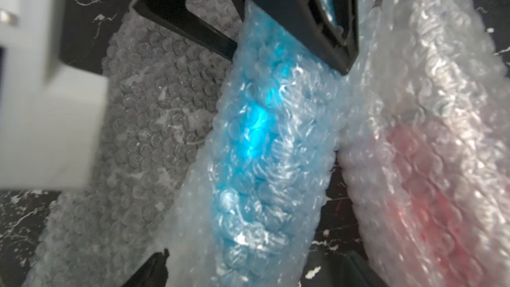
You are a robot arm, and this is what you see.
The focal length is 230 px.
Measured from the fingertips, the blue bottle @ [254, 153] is 4.3 centimetres away.
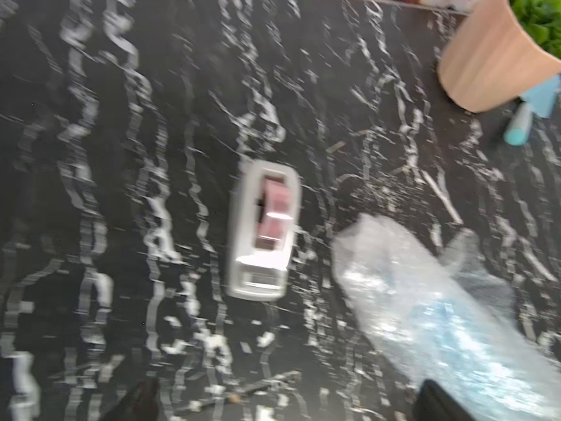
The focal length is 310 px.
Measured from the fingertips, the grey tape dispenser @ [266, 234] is 18.5 centimetres away.
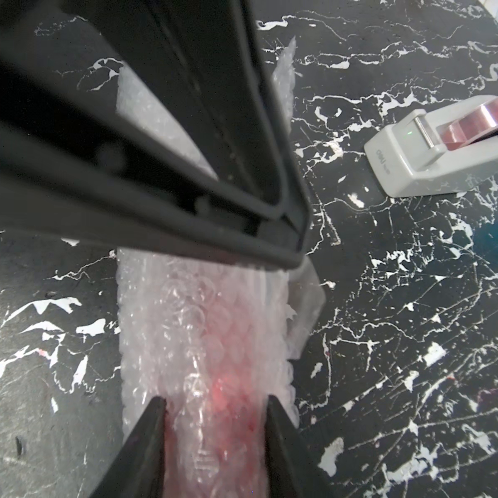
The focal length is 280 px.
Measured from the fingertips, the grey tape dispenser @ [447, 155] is 24.3 centimetres away.
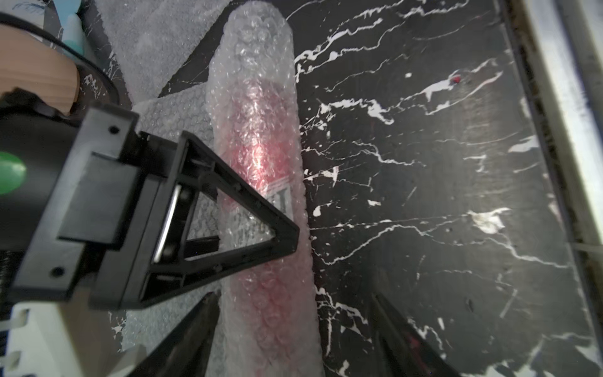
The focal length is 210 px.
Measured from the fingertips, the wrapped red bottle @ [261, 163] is 7.6 centimetres away.
